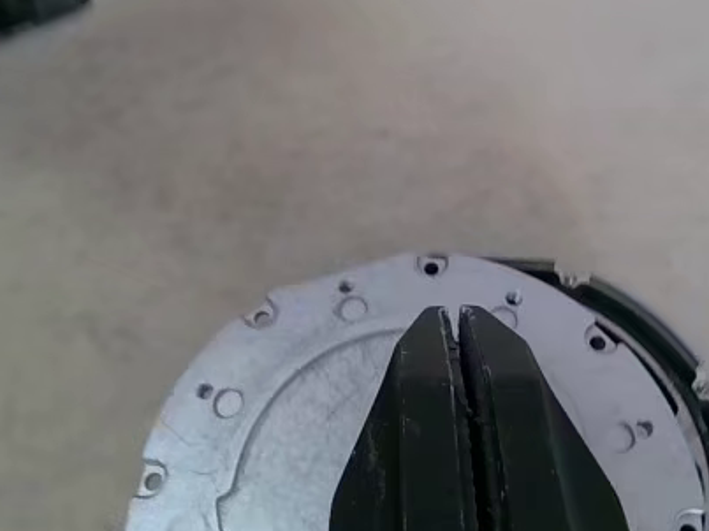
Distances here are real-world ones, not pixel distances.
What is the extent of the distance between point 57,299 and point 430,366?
133 mm

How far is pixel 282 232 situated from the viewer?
186 mm

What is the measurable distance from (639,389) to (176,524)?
7.1 cm

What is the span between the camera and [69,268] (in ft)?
0.61

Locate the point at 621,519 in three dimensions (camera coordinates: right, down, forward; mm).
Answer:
(25, 23, 64)

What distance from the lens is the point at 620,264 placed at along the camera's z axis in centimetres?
16.8

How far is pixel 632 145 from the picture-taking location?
0.626 ft

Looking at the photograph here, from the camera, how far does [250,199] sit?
195 mm

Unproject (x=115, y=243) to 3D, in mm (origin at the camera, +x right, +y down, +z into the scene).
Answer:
(-65, -6, 191)

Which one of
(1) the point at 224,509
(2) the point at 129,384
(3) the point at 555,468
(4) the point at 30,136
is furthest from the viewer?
(4) the point at 30,136

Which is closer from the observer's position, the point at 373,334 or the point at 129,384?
the point at 373,334

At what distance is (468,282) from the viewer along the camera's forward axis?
0.12m

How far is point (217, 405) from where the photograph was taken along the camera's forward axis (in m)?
0.11

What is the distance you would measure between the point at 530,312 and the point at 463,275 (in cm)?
1.3

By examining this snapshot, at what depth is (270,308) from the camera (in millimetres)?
120

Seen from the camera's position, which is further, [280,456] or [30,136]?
[30,136]

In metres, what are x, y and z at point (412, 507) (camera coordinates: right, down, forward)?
(0.005, 0.021, 0.063)

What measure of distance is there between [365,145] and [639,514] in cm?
13.4

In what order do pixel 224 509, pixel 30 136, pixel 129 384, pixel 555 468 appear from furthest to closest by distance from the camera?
pixel 30 136
pixel 129 384
pixel 224 509
pixel 555 468

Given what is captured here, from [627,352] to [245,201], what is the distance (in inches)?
4.60

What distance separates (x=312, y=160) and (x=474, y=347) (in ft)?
0.41

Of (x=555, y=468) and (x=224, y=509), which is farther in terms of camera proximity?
(x=224, y=509)

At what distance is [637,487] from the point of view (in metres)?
0.10
